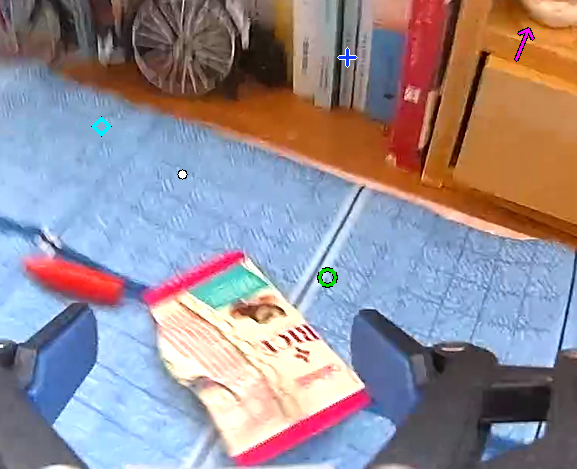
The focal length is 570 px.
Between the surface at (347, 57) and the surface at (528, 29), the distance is 11.2 cm.
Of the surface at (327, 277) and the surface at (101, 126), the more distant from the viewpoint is the surface at (101, 126).
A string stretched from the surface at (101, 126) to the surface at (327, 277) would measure 14.7 cm.
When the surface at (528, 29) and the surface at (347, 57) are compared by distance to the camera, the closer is the surface at (528, 29).
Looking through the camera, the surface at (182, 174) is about 27.3 cm away.
